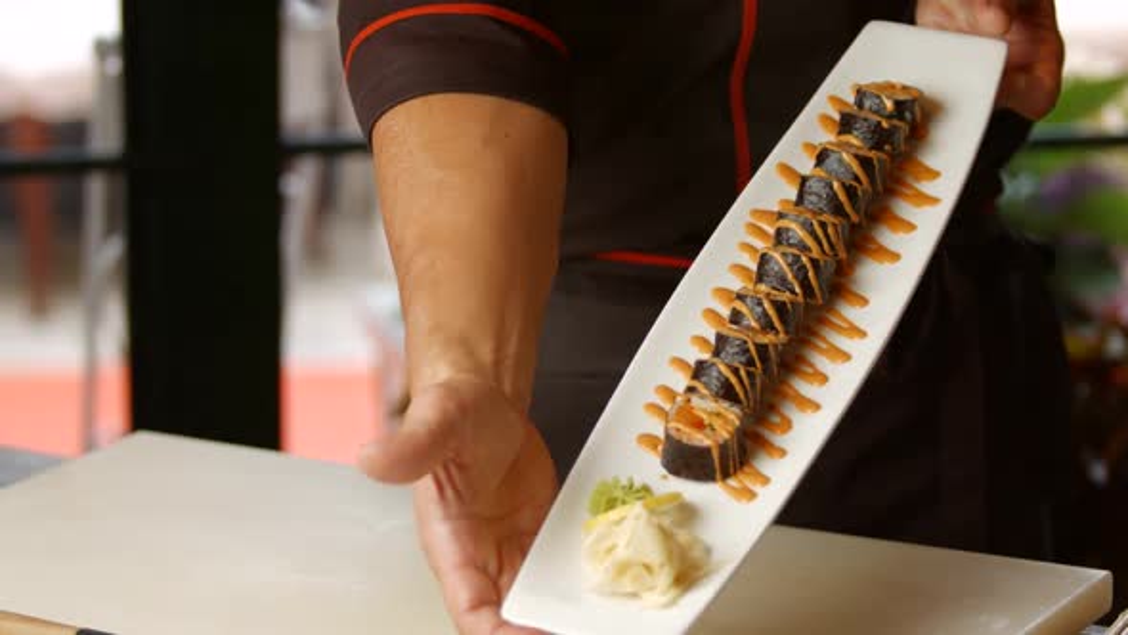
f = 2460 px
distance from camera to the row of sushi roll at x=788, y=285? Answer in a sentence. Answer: The row of sushi roll at x=788, y=285 is at a depth of 117.8 cm.
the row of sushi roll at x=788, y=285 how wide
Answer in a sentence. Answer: Width-wise, the row of sushi roll at x=788, y=285 comes in at 3.7 cm.
